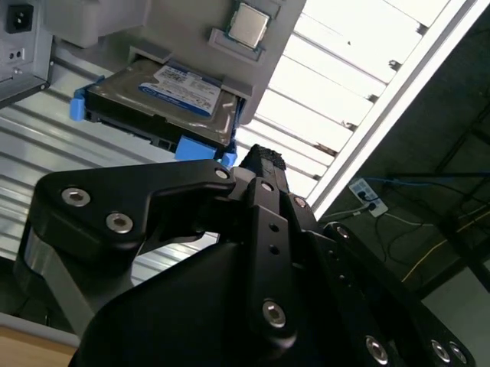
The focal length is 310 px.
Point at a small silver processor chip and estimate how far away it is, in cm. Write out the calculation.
Location: (249, 22)
Endpoints: (233, 18), (263, 33)
Size in pixels = √((263 - 233)² + (33 - 18)²) = 34 px
Actual size ≈ 3.3 cm
Depth = focal length × actual size / size in pixels = 310 × 3.3 / 34 = 30.1 cm
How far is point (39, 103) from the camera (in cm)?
37.0
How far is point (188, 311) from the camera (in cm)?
6.4
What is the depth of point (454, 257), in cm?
156.5
